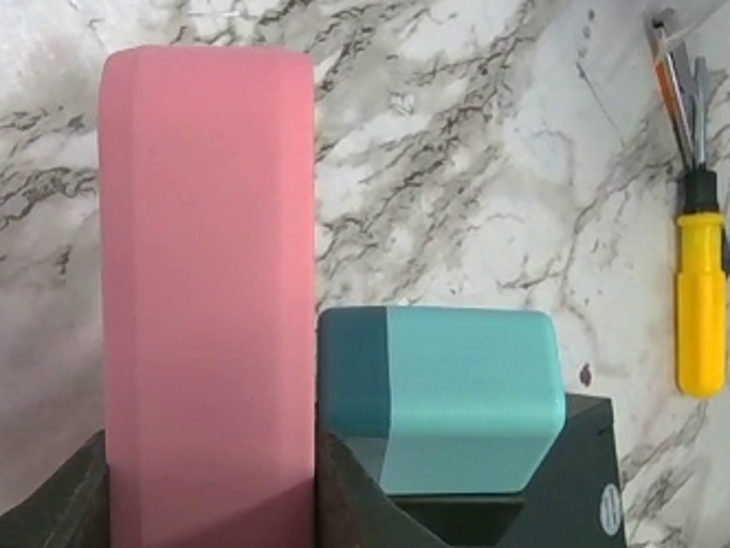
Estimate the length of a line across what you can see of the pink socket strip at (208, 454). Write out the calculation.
Actual size ~ 2.9 cm
Opposite edges: (109, 455), (313, 453)
Apparent size = sqrt((313 - 109)**2 + (455 - 453)**2) = 204 px
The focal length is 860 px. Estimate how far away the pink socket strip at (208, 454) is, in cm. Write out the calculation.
Distance = focal length * actual size / apparent size = 860 * 2.9 / 204 = 12.2 cm
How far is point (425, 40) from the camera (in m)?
0.294
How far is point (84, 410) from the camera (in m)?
0.232
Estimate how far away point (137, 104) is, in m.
0.116
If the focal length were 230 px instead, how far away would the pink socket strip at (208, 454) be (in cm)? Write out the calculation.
Distance = focal length * actual size / apparent size = 230 * 2.9 / 204 = 3.3 cm
